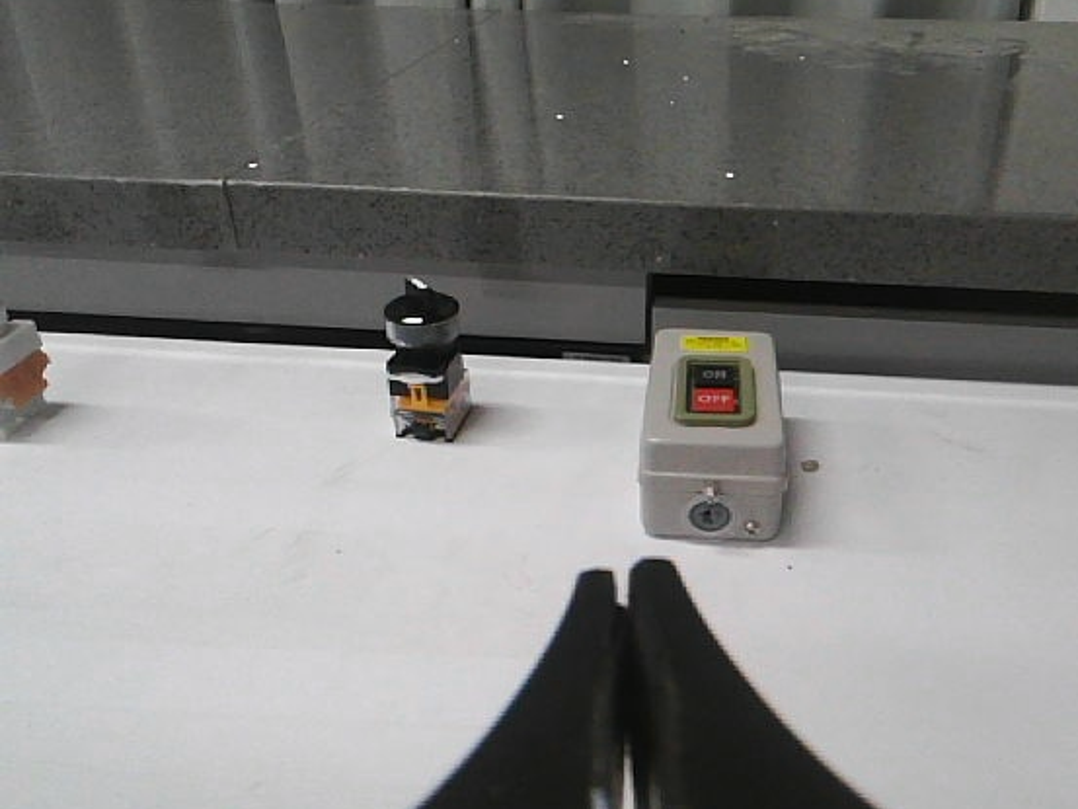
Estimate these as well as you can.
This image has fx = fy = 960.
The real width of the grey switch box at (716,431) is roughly 6 cm.
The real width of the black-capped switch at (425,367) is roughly 3 cm.
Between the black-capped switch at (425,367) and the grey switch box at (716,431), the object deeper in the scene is the black-capped switch.
